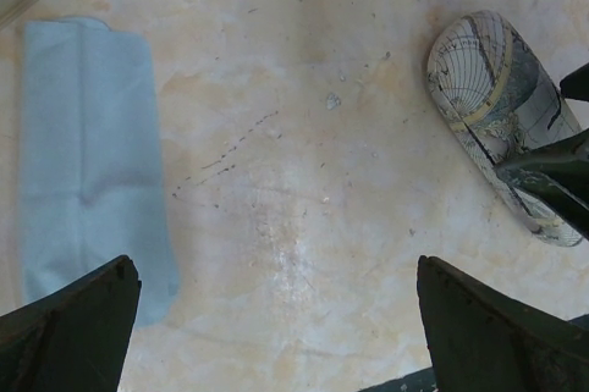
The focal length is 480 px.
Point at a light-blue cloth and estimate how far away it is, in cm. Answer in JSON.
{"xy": [91, 167], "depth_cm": 21.2}
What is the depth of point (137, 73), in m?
0.22
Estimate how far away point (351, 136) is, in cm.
26.1
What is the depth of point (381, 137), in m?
0.27
